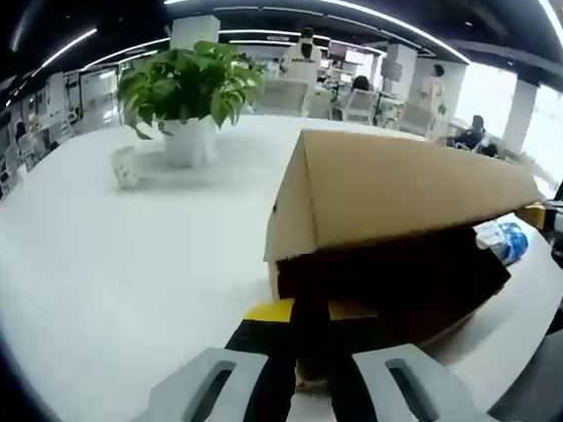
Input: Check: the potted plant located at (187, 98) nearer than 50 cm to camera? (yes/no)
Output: yes
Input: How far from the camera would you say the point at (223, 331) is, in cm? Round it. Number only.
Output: 21
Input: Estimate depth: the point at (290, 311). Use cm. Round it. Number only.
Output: 10
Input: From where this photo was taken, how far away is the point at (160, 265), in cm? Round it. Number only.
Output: 27
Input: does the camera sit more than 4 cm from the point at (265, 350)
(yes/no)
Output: yes
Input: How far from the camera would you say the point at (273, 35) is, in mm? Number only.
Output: 4762
